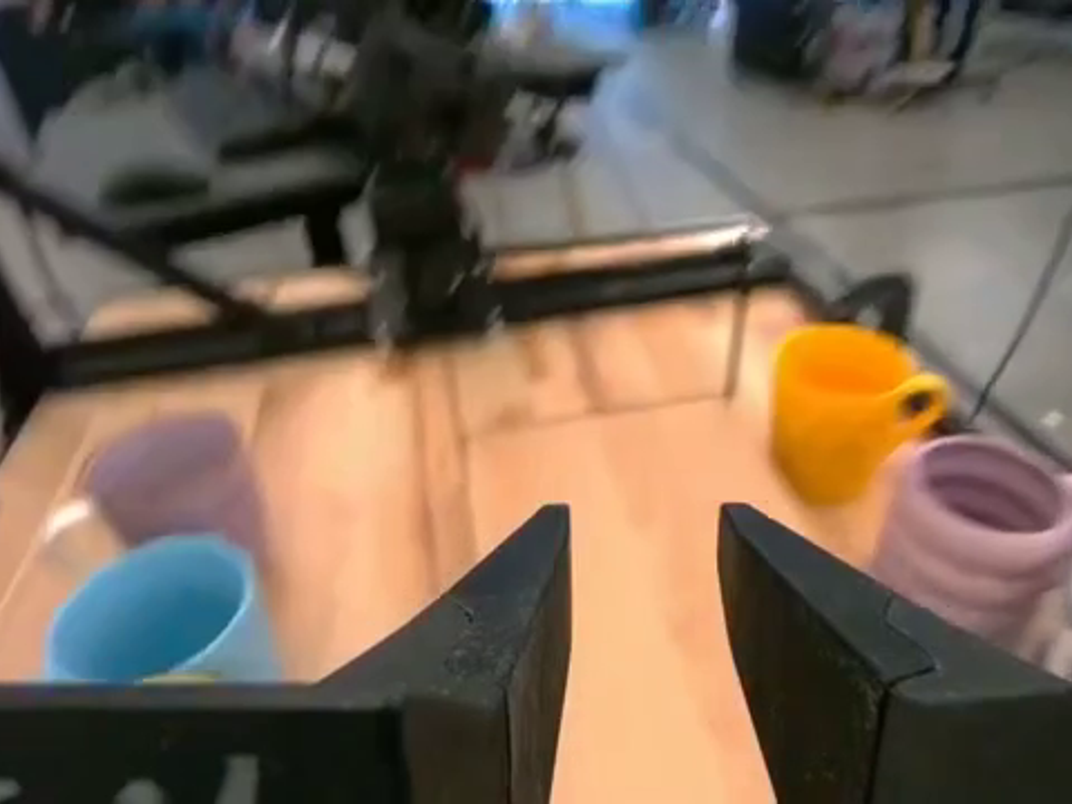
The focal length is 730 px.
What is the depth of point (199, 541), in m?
0.366
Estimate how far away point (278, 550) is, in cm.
48.5
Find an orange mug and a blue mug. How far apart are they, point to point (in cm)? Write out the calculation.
Orange mug: pixel (860, 403), depth ≈ 44.9 cm
Blue mug: pixel (166, 615), depth ≈ 37.2 cm
Difference in the image plane ≈ 40.3 cm
Depth difference = 44.9 − 37.2 = 7.7 cm
Distance = √(difference in the image plane² + depth difference²) = √(40.3² + 7.7²) = 41.0 cm
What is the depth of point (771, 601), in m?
0.081
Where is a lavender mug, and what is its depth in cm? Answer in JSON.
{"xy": [1003, 514], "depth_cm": 39.3}
